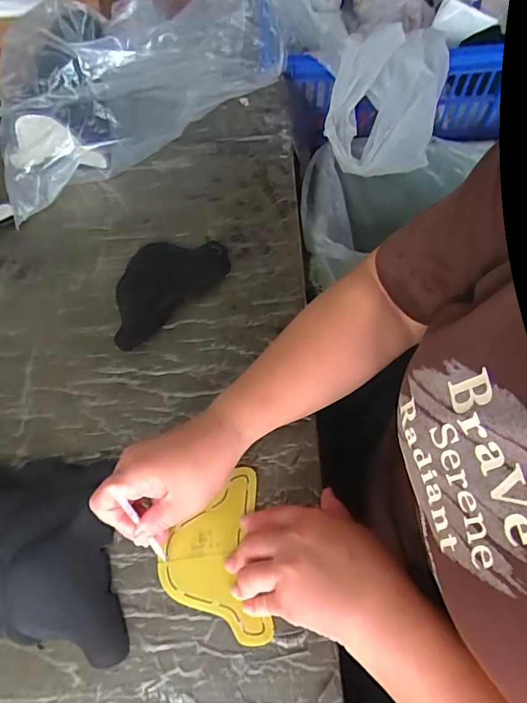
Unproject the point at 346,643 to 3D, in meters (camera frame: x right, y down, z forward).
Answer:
(0.057, 0.201, 0.326)

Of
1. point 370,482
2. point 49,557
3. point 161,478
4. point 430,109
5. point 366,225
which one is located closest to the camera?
point 161,478

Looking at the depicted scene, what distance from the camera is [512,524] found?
257 mm

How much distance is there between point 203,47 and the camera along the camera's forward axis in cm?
62.3

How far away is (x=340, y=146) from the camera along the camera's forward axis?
666mm

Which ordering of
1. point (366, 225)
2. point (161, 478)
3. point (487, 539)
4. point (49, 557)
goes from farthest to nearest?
point (366, 225)
point (49, 557)
point (161, 478)
point (487, 539)

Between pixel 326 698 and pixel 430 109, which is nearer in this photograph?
pixel 326 698

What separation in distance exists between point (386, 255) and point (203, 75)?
0.41 metres

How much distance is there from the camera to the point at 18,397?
0.50m

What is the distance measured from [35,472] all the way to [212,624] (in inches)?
8.36

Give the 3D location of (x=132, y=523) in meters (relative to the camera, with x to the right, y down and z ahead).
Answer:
(-0.101, 0.132, 0.365)

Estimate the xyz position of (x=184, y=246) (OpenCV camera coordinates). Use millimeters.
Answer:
(-96, -128, 578)

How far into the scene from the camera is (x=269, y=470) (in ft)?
1.45

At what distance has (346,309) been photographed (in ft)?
1.31

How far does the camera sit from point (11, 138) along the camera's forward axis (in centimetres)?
59.9

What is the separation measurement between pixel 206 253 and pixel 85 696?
0.44 m

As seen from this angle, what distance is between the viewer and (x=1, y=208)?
606mm

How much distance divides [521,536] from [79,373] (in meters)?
0.43

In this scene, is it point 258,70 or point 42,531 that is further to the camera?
point 258,70

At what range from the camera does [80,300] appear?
0.55 metres

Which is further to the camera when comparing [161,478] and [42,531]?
[42,531]

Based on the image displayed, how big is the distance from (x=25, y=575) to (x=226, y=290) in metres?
0.34

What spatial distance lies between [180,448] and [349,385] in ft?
0.52
